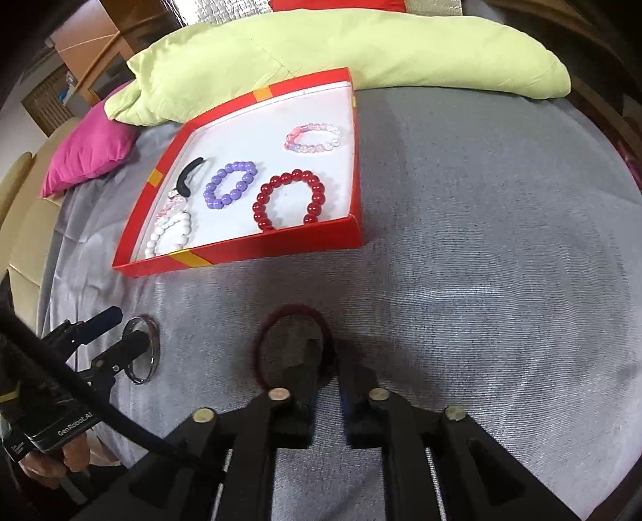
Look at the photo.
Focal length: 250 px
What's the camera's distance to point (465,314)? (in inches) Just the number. 4.7
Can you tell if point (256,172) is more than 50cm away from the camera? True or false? False.
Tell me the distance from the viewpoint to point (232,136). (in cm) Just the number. 25.7
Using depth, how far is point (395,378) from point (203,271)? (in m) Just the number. 0.159
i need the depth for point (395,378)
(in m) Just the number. 0.116
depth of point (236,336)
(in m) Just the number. 0.150
